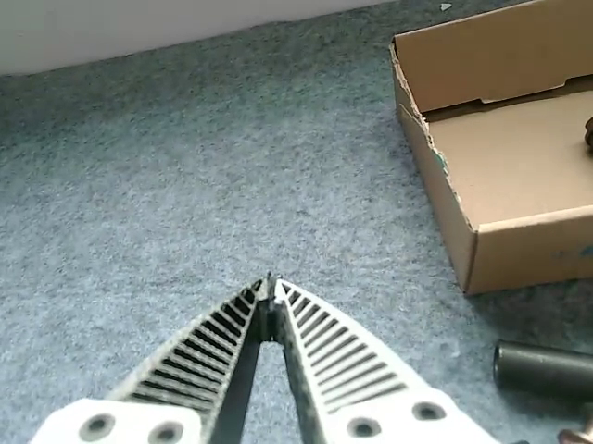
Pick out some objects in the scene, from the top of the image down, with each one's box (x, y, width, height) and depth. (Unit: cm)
1. open cardboard box: [391, 0, 202, 294], 26.9 cm
2. dark brown object: [585, 117, 8, 36], 22.4 cm
3. black cylinder: [493, 340, 100, 61], 15.6 cm

